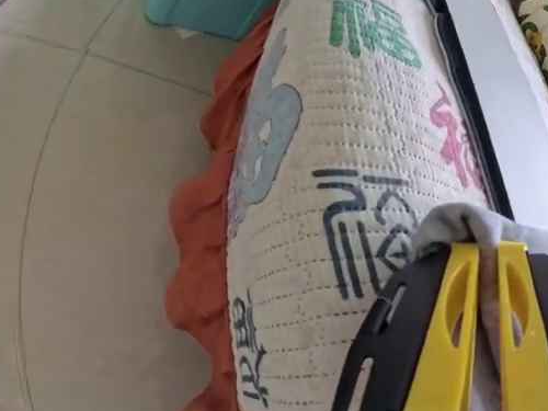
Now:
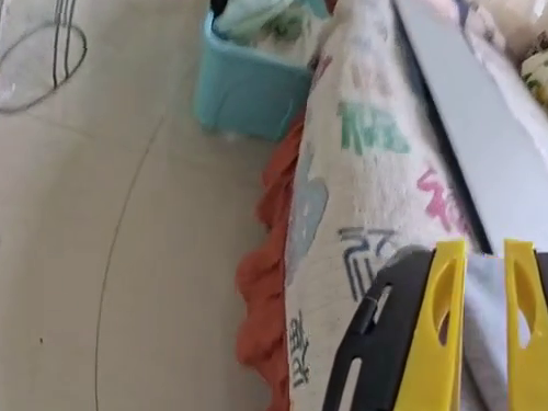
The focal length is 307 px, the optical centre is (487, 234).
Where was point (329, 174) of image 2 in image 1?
[306, 80]
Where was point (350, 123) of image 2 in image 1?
[344, 13]
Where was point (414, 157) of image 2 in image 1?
[426, 77]
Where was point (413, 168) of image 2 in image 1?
[425, 90]
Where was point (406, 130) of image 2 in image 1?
[415, 40]
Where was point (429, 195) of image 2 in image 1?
[442, 133]
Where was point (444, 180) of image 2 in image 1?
[458, 114]
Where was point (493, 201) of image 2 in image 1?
[509, 150]
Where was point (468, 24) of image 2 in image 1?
out of view
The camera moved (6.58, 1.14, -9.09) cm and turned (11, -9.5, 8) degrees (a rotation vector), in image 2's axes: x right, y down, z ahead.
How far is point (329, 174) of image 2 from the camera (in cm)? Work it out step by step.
Same point in image 1: (306, 80)
Lens distortion: too large to triangulate
Depth by eye ~ 30.1 cm
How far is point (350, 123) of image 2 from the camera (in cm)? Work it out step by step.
Same point in image 1: (344, 13)
Lens distortion: too large to triangulate
Depth by eye ~ 34.6 cm
